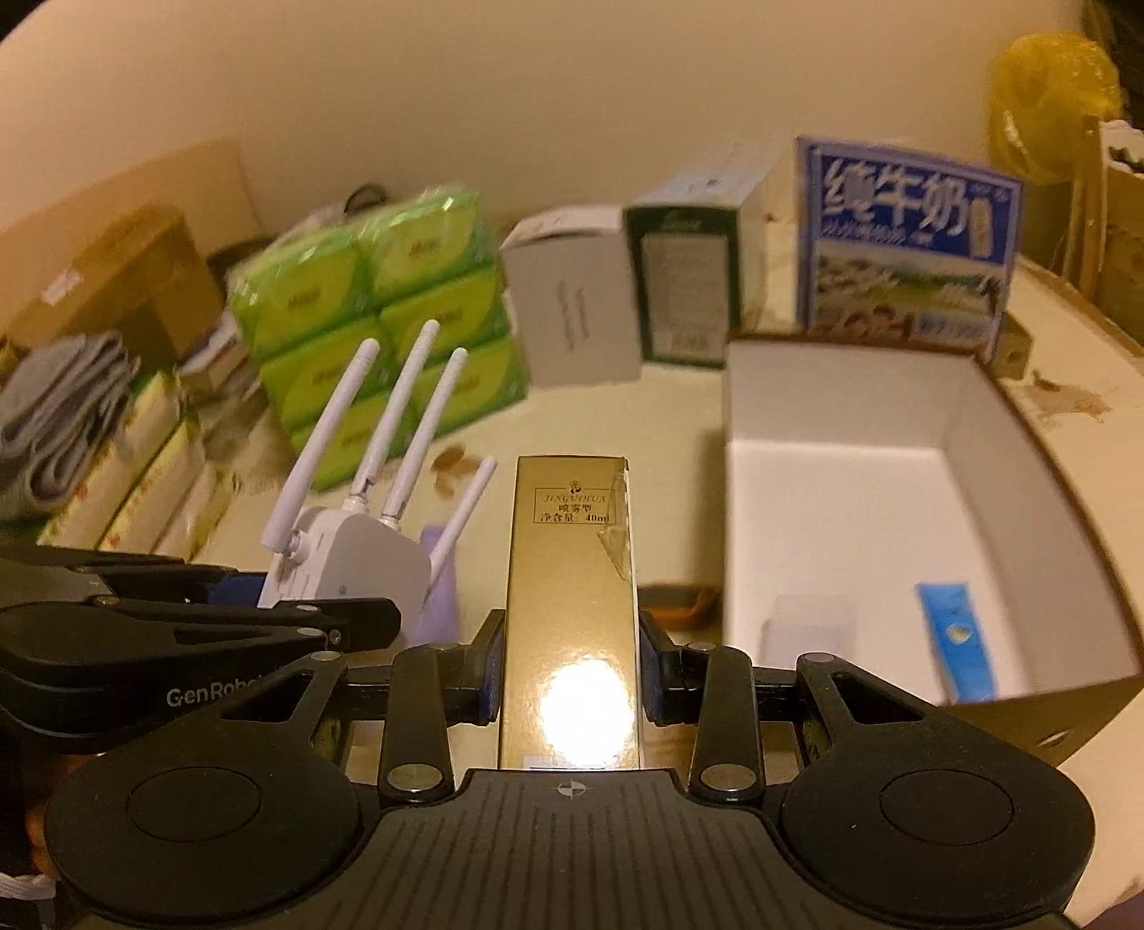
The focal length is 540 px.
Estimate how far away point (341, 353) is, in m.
0.48
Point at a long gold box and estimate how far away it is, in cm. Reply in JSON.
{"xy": [570, 593], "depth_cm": 12.8}
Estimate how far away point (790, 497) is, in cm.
43.2
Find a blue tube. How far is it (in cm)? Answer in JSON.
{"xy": [954, 629], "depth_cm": 29.5}
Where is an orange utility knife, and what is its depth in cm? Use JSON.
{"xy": [675, 596], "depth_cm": 35.8}
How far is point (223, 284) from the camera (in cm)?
89.1
